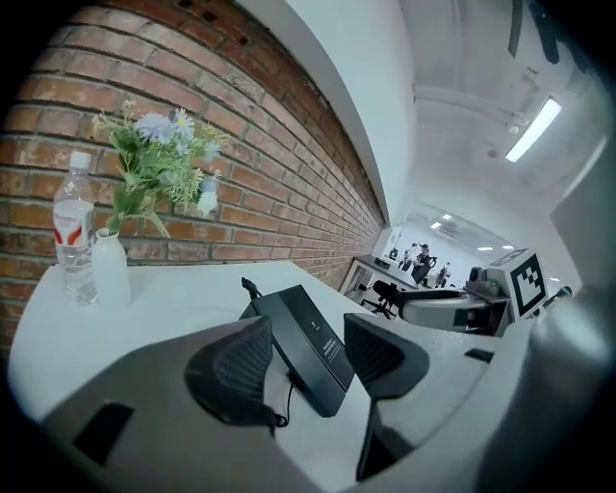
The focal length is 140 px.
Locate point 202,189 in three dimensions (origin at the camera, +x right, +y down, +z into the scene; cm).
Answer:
(-17.2, -9.1, 19.6)

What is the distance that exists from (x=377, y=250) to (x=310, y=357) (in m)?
2.92

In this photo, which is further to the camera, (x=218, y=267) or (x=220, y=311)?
(x=218, y=267)

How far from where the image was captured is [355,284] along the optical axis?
2.62 metres

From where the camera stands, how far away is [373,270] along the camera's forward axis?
162.7cm

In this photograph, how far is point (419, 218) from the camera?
3789 millimetres

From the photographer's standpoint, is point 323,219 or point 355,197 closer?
point 323,219

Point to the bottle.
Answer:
(73,242)

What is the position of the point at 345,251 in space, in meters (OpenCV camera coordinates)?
(0.335, 0.059, 1.357)

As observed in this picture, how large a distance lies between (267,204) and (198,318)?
38.8cm

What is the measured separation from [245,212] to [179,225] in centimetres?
19.5

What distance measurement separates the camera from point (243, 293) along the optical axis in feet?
1.13

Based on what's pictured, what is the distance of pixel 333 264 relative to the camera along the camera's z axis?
123.8cm

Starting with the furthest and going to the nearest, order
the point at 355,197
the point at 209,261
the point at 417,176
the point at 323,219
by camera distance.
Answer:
1. the point at 417,176
2. the point at 355,197
3. the point at 323,219
4. the point at 209,261

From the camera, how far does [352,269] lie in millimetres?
1712

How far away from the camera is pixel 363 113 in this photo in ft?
1.48

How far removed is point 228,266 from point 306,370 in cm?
39.1

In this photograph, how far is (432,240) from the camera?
3604 millimetres
